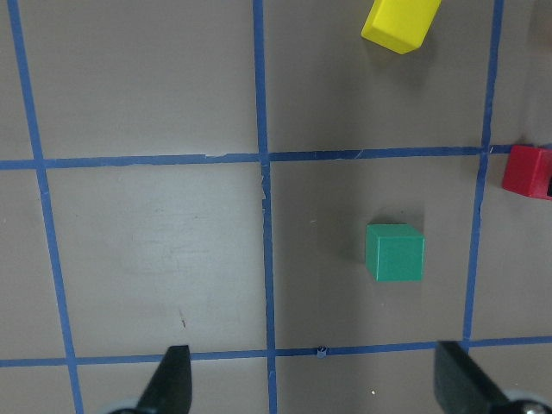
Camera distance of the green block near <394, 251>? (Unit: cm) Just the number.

41.2

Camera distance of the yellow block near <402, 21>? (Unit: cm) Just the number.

36.0

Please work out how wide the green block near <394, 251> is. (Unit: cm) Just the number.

6.5

